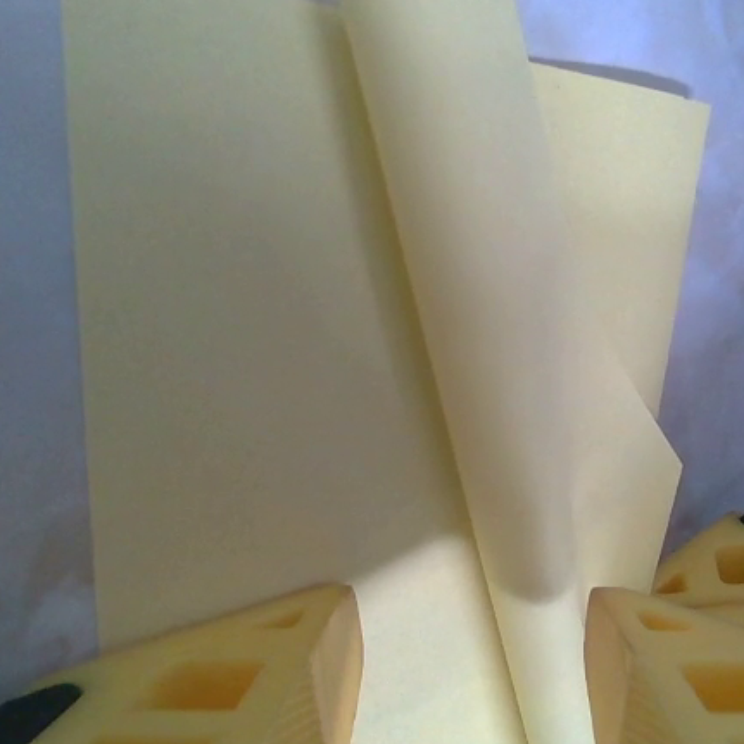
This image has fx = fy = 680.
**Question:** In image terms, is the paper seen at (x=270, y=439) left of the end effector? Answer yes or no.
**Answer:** Yes

